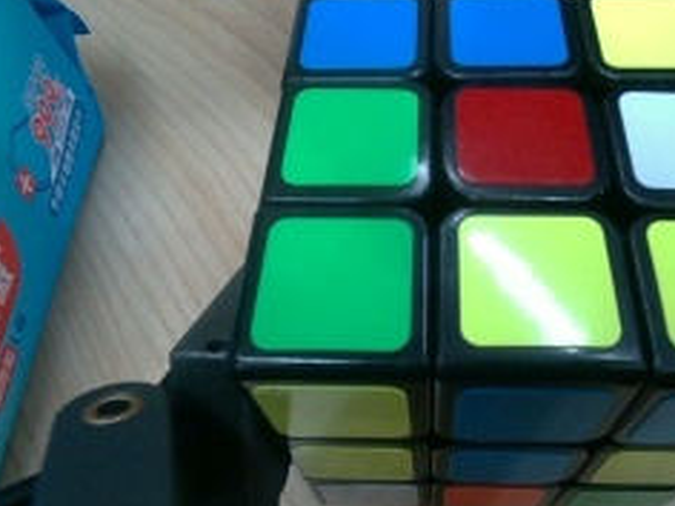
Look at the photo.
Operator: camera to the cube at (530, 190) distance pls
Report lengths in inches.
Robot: 2.7 in
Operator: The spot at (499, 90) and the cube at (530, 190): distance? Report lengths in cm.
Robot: 1.5 cm
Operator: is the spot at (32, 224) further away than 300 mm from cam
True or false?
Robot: false
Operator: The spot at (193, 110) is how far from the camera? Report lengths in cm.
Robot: 20.2 cm
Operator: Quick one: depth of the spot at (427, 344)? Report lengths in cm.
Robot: 6.1 cm
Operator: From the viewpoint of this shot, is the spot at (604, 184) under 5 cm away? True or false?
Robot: false
